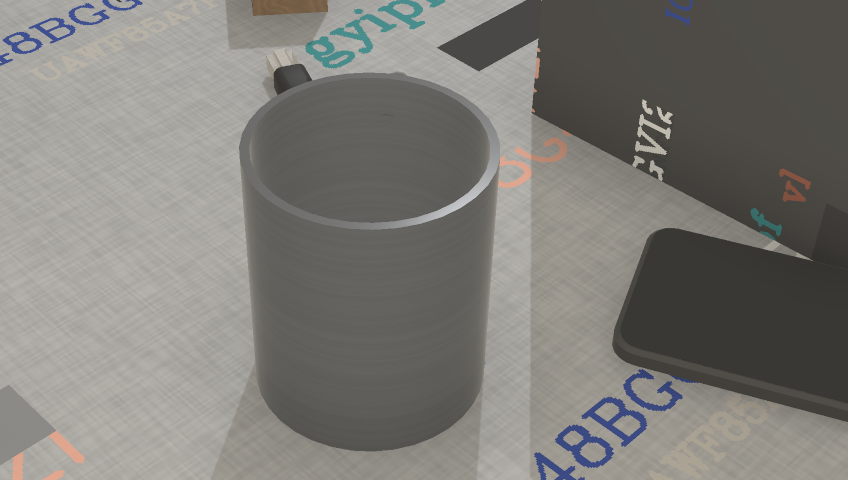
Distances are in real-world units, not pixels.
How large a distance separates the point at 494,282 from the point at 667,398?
7.9cm

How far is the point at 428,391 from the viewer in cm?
43.6

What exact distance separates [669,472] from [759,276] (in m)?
0.096

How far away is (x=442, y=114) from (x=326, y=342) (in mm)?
83

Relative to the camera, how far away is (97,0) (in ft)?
2.137

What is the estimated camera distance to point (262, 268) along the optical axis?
1.370 ft

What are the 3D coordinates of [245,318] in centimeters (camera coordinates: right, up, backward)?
(-6.3, -2.8, -49.2)

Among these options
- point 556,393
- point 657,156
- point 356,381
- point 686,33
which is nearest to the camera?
point 356,381

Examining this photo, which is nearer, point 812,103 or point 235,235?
point 812,103

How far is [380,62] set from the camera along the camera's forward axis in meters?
0.618

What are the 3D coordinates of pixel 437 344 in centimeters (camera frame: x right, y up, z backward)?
(0.4, -3.2, -42.4)

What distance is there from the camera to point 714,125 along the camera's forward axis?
524 mm

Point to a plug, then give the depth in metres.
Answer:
(286,70), 0.588 metres

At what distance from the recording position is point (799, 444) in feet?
1.488

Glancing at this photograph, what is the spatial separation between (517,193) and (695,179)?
2.74 inches

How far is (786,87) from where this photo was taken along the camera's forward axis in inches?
19.38

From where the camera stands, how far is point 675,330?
0.481m

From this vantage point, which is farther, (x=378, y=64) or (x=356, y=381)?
(x=378, y=64)
